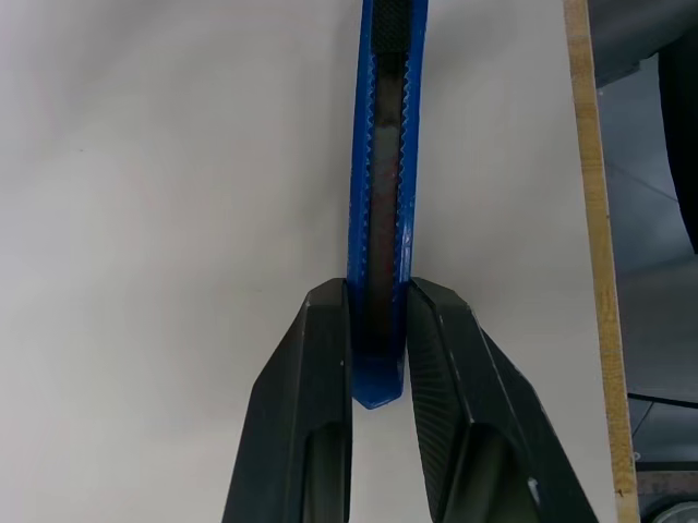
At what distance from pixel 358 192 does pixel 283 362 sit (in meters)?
0.04

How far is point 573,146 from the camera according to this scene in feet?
0.33

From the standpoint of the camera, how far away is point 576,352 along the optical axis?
0.318 feet

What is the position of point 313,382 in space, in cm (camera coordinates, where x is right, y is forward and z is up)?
(-0.5, 6.3, -1.8)

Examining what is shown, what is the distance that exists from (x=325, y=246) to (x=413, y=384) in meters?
0.04

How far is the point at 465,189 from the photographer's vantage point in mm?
101

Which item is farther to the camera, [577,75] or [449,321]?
[577,75]

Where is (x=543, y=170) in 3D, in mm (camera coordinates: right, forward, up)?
(46, 100, 22)

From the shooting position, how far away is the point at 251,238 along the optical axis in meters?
0.10

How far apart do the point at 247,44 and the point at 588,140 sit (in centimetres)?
8.6

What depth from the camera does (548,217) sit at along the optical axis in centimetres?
9.9

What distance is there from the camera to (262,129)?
106mm

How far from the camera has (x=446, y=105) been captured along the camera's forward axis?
0.338ft

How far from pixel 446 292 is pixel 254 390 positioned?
1.57 inches

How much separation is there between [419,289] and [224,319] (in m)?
0.05

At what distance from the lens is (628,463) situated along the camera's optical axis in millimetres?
96

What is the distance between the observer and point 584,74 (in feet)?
0.33

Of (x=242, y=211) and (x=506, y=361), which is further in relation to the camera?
(x=242, y=211)

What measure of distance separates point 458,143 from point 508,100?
1.6 centimetres

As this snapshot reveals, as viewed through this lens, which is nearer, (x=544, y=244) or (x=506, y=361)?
(x=506, y=361)

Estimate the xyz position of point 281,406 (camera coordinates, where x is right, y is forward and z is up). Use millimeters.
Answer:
(-9, 62, -21)
